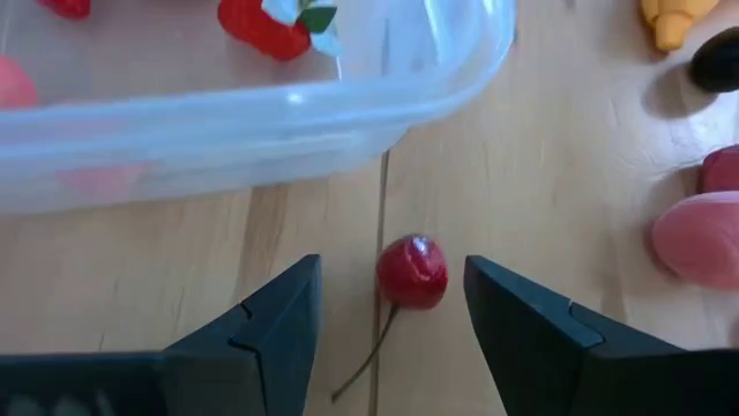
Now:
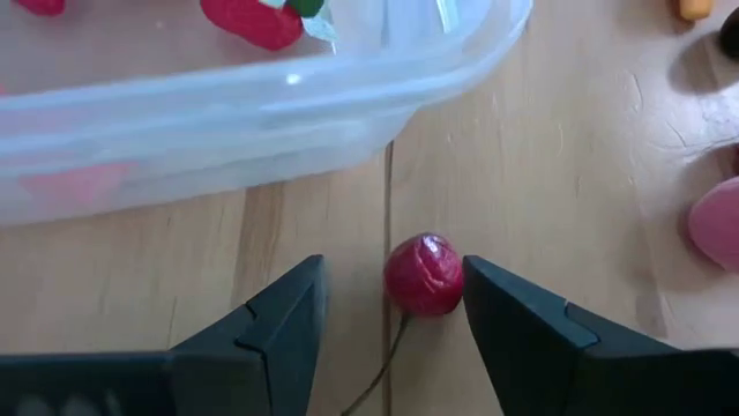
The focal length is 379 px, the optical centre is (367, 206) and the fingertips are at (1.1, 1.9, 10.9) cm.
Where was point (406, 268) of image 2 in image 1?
[396, 265]
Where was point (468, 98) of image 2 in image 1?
[458, 113]
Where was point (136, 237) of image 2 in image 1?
[150, 229]
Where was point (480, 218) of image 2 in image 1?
[466, 222]
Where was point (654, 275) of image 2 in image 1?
[620, 282]
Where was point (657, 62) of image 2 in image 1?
[633, 87]
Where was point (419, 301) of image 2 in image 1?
[407, 294]
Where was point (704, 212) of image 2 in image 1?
[667, 226]
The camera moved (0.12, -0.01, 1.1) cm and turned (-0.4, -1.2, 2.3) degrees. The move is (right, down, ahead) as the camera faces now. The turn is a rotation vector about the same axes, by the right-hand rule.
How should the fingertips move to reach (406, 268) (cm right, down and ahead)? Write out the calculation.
Same point in image 1: (396, 265)
Lens distortion: small
Corrected for the turn = (396, 265) rotated by (0.4, 1.2, -2.3) degrees = (406, 261)
Disparity in y = 261 − 268 = -7 px, too small to triangulate
Estimated depth ≈ 9.8 cm
Right of the camera = (x − centre x) × depth ÷ focal length = (406 − 367) × 9.8 ÷ 379 = 1.0 cm
Down from the camera = (y − centre y) × depth ÷ focal length = (268 − 206) × 9.8 ÷ 379 = 1.6 cm
Offset = (right, down, depth) − fingertips = (1.0, 1.6, 9.8) − (1.1, 1.9, 10.9) = (-0.1, -0.3, -1.1) cm
Between the fingers? yes
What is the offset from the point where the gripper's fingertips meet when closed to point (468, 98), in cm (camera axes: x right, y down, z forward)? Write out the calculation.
Same point in image 1: (458, 113)
Lens distortion: small
Corrected for the turn = (458, 113) rotated by (0.4, 1.2, -2.3) degrees = (463, 106)
Disparity in y = 106 − 98 = 8 px, too small to triangulate
Estimated depth ≈ 13.5 cm
Right of the camera = (x − centre x) × depth ÷ focal length = (468 − 367) × 13.5 ÷ 379 = 3.6 cm
Down from the camera = (y − centre y) × depth ÷ focal length = (98 − 206) × 13.5 ÷ 379 = -3.8 cm
Offset = (right, down, depth) − fingertips = (3.6, -3.8, 13.5) − (1.1, 1.9, 10.9) = (2.5, -5.7, 2.6) cm
Between the fingers? no
